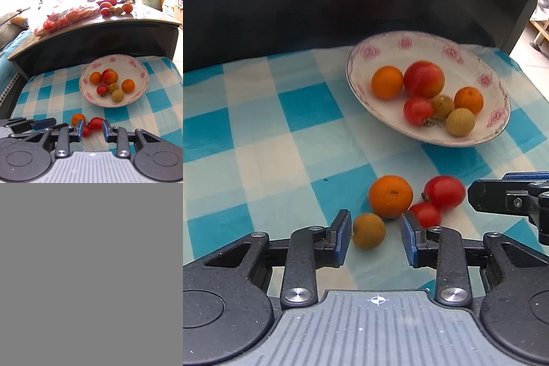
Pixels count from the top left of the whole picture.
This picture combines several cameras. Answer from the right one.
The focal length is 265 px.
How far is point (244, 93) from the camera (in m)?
0.254
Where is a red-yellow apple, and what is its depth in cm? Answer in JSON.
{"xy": [424, 79], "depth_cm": 25.4}
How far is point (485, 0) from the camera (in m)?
0.307
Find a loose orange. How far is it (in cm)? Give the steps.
Pixel: (391, 196)
Endpoints: (372, 211), (407, 181)
Apparent size = sqrt((407 - 372)^2 + (211 - 181)^2) = 46 px
Physical size: about 3.4 cm
Distance from the camera = focal length * physical size / apparent size = 265 * 3.4 / 46 = 19.6 cm
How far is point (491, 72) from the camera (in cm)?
29.3
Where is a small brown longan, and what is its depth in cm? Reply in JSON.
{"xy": [368, 231], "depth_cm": 18.0}
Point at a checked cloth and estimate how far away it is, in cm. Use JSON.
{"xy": [212, 136], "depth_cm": 21.7}
